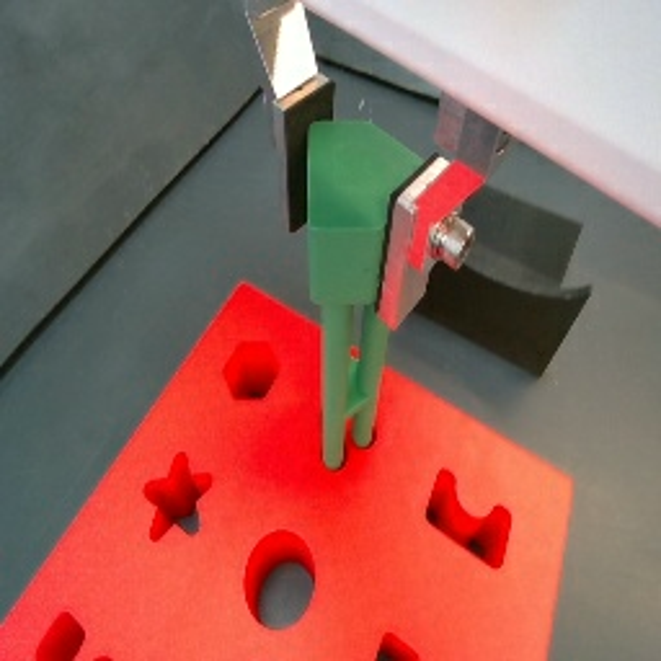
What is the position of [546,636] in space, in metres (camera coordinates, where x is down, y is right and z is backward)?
(0.106, 0.104, -0.186)

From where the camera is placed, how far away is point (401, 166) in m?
0.121

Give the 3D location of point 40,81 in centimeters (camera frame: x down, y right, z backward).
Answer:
(-15.5, -23.2, -32.9)

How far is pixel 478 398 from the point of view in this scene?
0.977ft

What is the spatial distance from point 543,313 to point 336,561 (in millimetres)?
185

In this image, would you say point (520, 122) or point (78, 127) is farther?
point (78, 127)

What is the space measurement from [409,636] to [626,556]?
0.158 metres

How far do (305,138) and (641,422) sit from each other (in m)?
0.296

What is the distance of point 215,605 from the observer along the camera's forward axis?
193 mm

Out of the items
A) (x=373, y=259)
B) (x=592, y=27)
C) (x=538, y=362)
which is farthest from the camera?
(x=538, y=362)

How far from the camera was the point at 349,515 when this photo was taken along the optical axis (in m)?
0.212

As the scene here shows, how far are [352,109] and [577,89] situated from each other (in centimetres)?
44.5

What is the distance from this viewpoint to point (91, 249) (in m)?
0.354

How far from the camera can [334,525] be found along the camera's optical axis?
210 mm

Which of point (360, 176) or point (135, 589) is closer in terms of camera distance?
point (360, 176)

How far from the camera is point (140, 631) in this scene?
18.8 centimetres

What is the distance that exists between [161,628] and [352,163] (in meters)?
0.179

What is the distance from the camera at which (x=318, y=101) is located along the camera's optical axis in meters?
0.131

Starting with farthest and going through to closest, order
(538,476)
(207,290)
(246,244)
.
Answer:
(246,244), (207,290), (538,476)

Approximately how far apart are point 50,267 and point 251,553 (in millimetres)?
259

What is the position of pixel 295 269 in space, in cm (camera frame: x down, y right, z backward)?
(-4.2, -2.4, -35.9)

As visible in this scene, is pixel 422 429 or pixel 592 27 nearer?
pixel 592 27

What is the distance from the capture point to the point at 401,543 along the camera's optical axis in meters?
0.205
